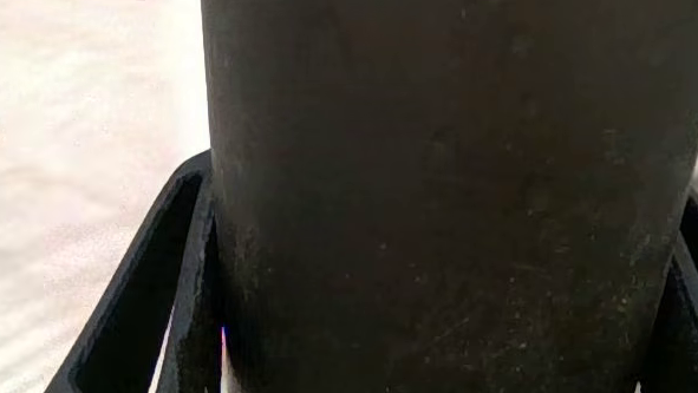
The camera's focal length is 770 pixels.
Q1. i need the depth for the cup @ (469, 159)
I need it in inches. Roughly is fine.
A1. 3 in

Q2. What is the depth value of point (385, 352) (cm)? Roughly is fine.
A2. 8 cm

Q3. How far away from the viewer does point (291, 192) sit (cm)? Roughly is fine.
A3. 8 cm

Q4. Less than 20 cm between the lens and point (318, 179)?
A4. yes

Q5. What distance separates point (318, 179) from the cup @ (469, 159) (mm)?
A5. 15 mm

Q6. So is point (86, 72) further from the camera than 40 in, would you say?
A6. no

